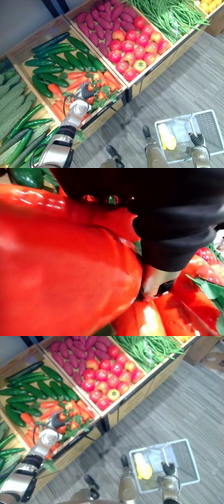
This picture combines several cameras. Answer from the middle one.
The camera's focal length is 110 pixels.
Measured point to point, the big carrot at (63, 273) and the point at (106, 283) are 25 millimetres apart.
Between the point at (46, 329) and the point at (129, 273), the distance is 52 millimetres.
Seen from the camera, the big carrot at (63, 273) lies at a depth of 55 millimetres.
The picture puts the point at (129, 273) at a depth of 71 millimetres.
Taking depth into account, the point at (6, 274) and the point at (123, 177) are 69 millimetres apart.
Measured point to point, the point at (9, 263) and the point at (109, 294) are 50 millimetres apart.
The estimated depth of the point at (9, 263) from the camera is 44 millimetres.
